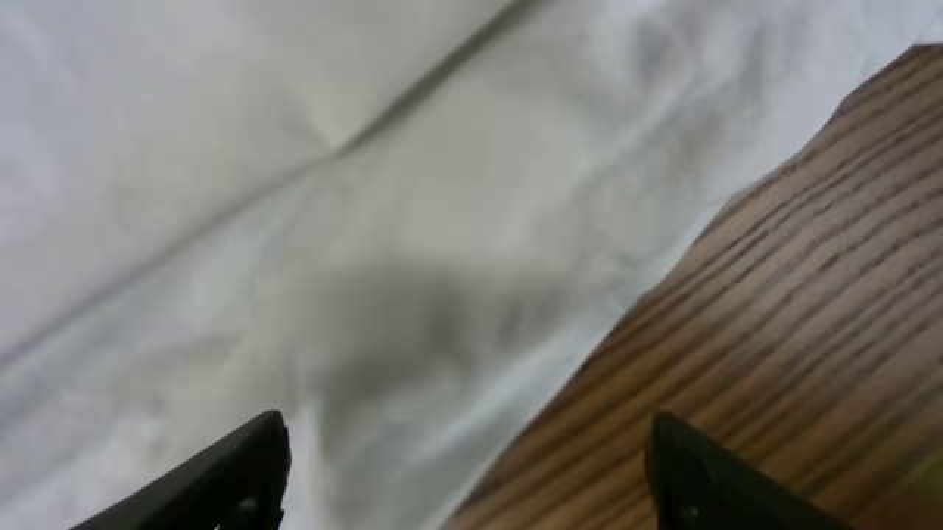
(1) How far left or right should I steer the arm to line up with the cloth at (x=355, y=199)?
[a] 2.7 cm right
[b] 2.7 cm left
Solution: [b] 2.7 cm left
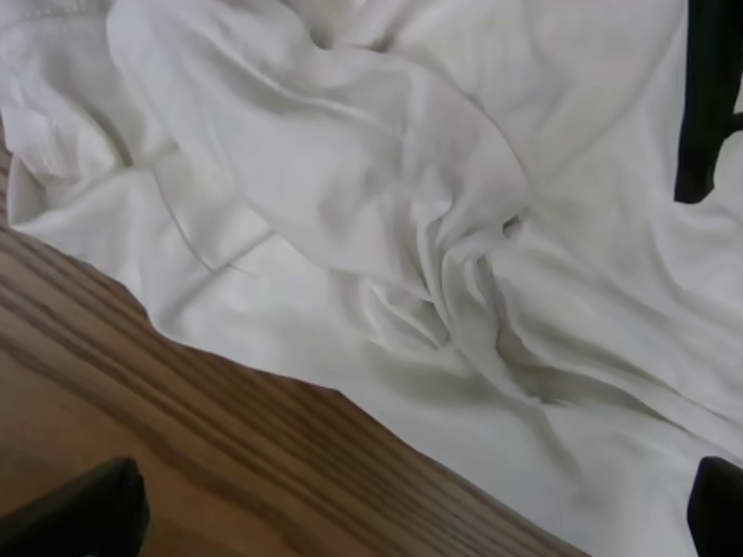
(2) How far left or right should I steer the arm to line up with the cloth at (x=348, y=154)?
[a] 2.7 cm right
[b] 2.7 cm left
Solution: [b] 2.7 cm left
